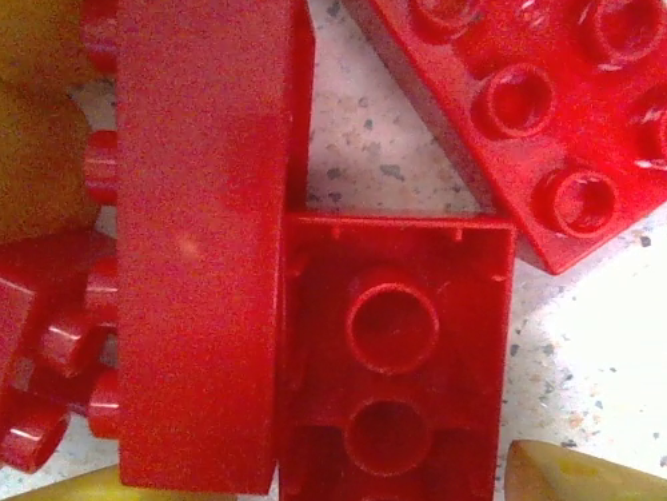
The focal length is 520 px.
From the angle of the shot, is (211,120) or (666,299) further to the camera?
(666,299)

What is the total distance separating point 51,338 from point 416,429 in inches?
2.00

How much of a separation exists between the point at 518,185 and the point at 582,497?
0.140 ft

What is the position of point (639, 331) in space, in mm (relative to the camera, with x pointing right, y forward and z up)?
(57, 92, -15)

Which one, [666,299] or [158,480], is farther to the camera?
[666,299]

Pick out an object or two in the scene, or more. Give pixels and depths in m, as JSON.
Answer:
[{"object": "long red brick", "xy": [204, 223], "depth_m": 0.061}, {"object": "studs-up red brick", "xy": [556, 83], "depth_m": 0.068}, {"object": "upturned red brick", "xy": [390, 398], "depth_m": 0.072}]

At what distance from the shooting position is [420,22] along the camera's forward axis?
0.066m

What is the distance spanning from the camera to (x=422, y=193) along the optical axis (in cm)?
9.0

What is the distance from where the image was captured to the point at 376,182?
0.294ft

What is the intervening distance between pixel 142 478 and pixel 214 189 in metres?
0.038

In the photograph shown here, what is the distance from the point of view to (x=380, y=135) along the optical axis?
0.089m

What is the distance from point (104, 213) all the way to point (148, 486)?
0.157 ft

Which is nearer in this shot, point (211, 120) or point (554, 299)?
point (211, 120)

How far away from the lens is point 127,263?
62 mm

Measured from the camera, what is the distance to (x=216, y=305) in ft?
0.203

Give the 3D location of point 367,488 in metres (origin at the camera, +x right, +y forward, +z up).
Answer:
(0.005, 0.076, -0.036)

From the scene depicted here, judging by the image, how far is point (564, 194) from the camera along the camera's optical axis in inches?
2.75

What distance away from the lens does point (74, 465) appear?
0.327 ft
